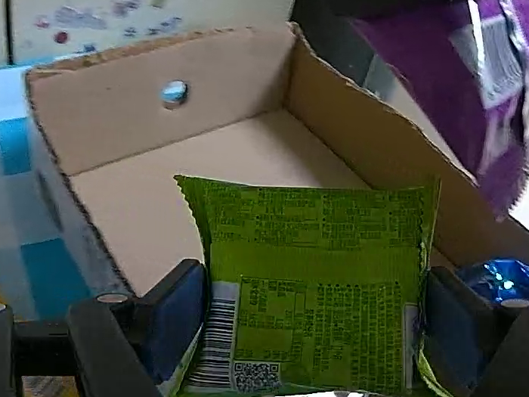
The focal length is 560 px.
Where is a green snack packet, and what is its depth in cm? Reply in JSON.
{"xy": [318, 274], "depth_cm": 14.7}
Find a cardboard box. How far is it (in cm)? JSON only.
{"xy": [267, 114], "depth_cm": 40.4}
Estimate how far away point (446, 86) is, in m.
0.148
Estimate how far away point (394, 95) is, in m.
0.555
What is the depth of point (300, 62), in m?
0.391
